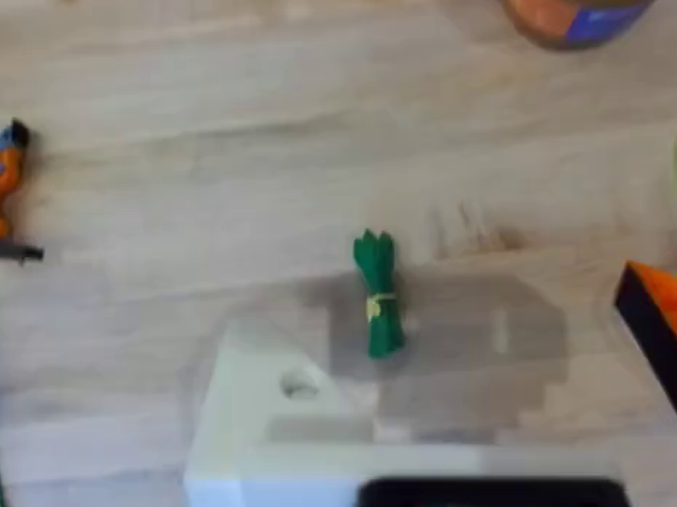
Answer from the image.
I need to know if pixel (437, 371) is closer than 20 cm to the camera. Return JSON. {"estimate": false}
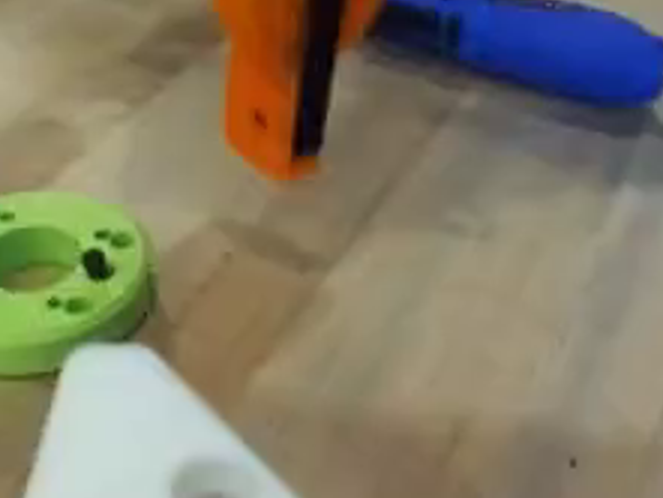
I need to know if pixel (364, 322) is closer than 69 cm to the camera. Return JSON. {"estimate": true}
